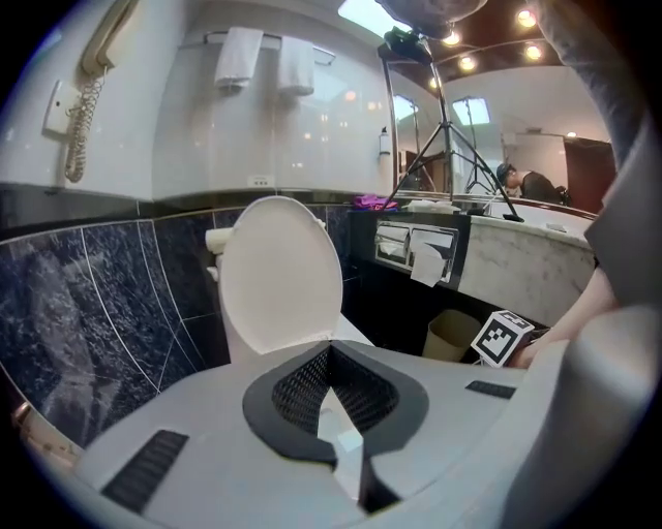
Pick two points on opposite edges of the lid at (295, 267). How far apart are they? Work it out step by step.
True size ≈ 34.5 cm
Opposite edges: (220, 285), (337, 258)
Apparent size = √((337 - 220)² + (285 - 258)²) = 120 px
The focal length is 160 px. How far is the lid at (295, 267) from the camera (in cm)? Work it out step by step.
Distance from the camera = focal length · true size / apparent size = 160 · 34.5 / 120 = 46.0 cm
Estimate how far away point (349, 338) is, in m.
0.49
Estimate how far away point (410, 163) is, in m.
0.88
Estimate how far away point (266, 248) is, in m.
0.41
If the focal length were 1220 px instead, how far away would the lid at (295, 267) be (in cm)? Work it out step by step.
Distance from the camera = focal length · true size / apparent size = 1220 · 34.5 / 120 = 350.8 cm
